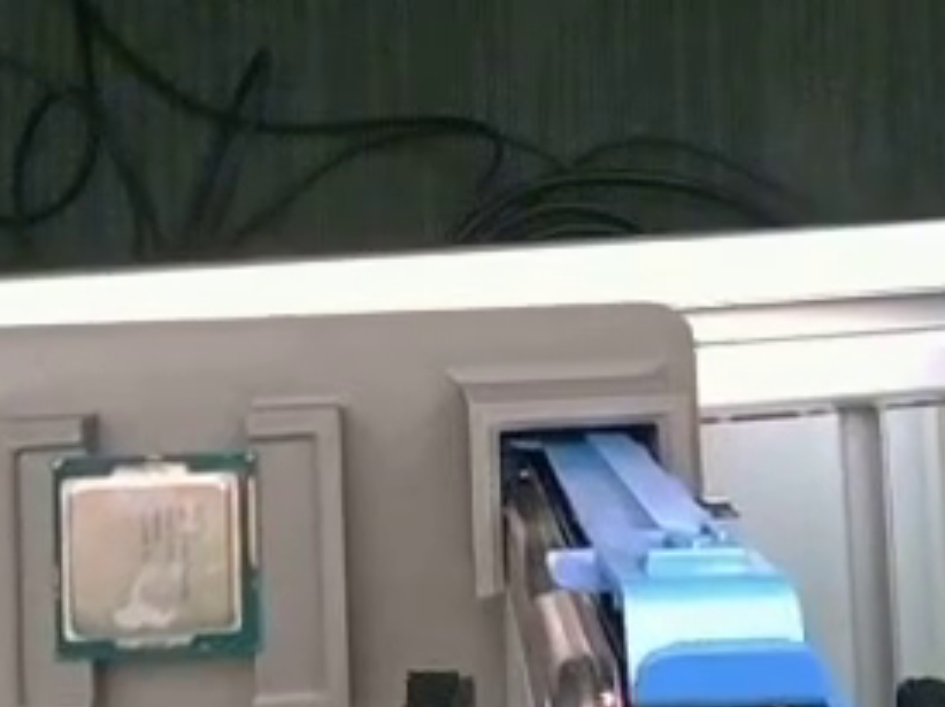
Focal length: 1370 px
Where along the depth axis is the small square chip, counting from the camera in centimeters? 25.0 cm
What's the actual width across the small square chip in centimeters? 3.6 cm
